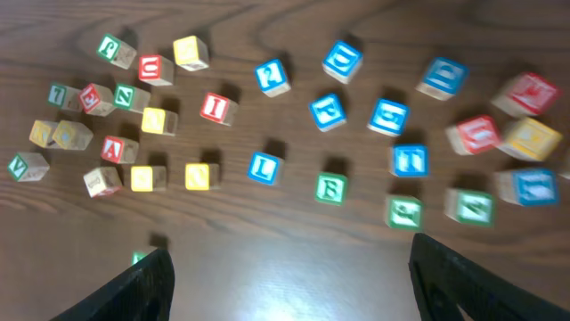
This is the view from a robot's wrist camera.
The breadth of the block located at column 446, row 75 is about 0.03 meters.
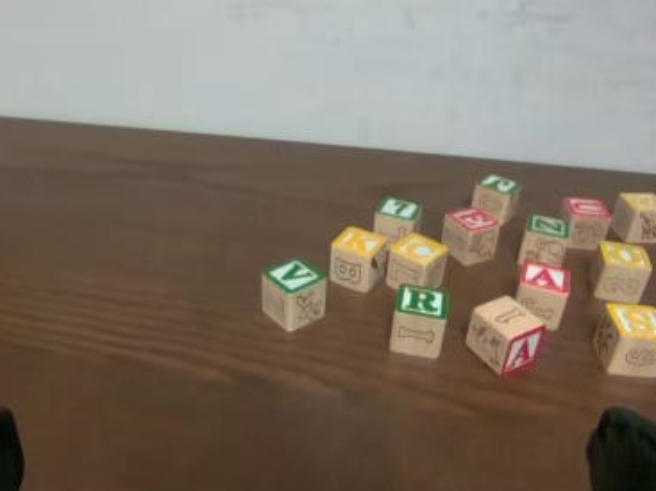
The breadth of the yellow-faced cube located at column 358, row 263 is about 0.04 meters.
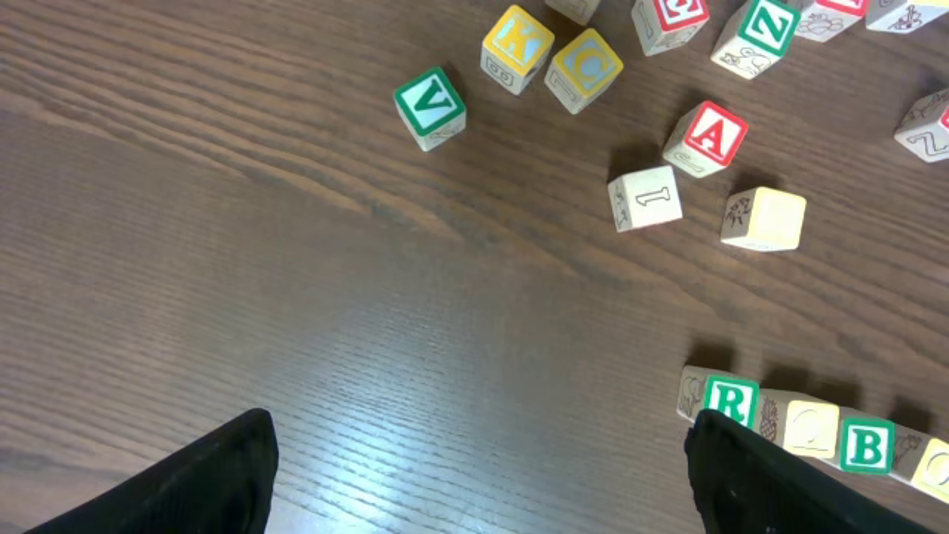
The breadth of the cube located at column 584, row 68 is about 0.04 meters.
